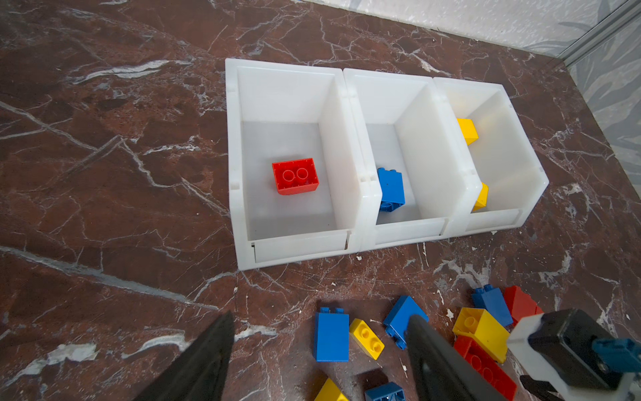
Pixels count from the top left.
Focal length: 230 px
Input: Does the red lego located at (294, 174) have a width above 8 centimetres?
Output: No
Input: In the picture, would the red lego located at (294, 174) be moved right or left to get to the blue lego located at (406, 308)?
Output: right
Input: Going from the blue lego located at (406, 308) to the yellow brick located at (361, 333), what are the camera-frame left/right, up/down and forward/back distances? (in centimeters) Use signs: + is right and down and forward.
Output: -5.3, 1.1, -2.6
